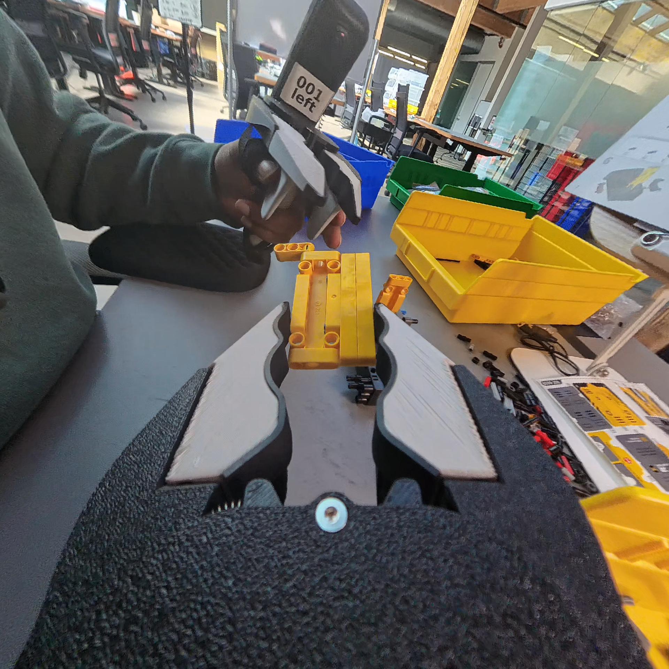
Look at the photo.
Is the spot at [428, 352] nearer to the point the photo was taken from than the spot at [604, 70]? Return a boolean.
true
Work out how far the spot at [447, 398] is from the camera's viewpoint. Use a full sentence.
The z-distance from the camera to the spot at [447, 398] is 8.2 cm.
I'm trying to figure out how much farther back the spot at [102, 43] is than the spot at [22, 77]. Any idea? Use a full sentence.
The range offset of the spot at [102, 43] beyond the spot at [22, 77] is 252.7 cm.
